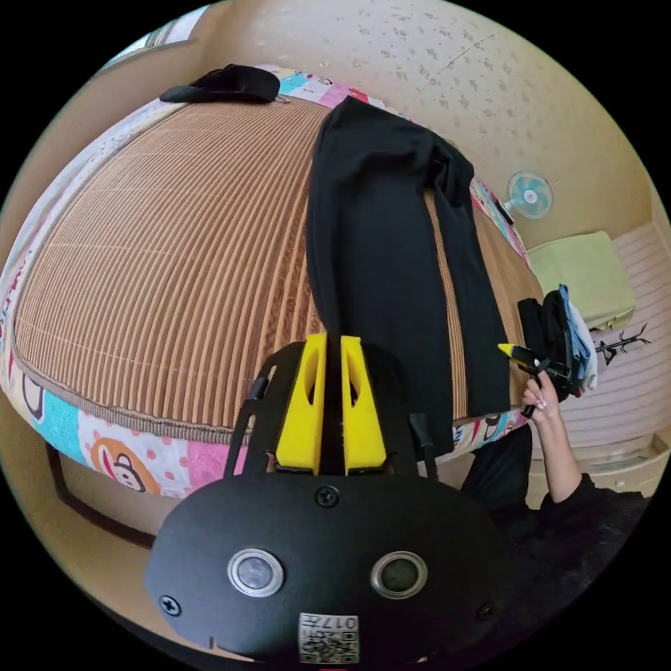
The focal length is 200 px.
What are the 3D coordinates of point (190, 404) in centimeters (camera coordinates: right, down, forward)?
(-10.7, 5.0, 12.0)

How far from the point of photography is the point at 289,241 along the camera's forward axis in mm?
200

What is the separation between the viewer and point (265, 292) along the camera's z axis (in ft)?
0.563

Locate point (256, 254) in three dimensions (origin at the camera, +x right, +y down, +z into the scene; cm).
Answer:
(-7.7, -7.9, 17.8)

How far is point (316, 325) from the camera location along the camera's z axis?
18.8cm

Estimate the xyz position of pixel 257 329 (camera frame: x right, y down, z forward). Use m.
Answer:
(-0.065, -0.005, 0.161)

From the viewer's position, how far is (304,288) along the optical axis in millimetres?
195

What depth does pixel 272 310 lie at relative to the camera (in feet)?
0.558

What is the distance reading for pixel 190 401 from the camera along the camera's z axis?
12.0 cm

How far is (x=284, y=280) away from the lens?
0.184 m

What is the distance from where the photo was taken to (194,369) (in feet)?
0.420

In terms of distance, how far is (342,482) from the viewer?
0.155 feet
